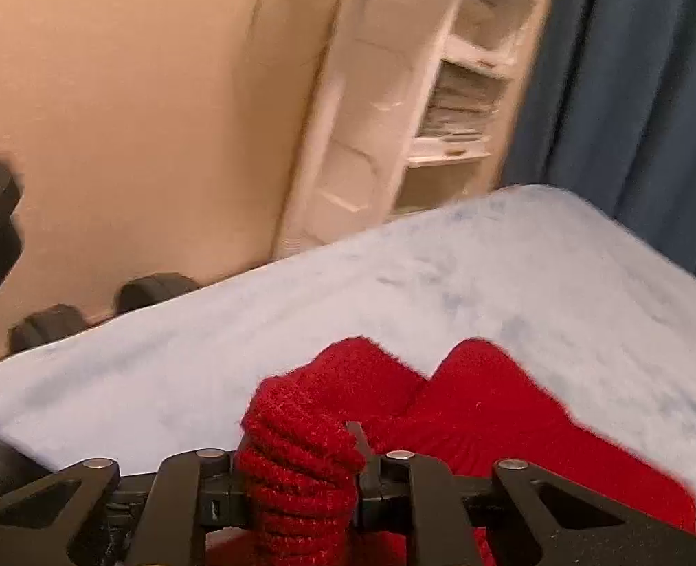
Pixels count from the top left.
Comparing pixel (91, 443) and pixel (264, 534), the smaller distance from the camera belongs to pixel (264, 534).
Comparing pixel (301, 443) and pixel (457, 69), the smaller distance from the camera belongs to pixel (301, 443).
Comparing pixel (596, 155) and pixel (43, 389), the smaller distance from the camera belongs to pixel (43, 389).
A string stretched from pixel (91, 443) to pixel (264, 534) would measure 8.4 inches.
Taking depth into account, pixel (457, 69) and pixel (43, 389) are 40.5 inches apart.
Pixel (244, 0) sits 29.9 inches from the camera.
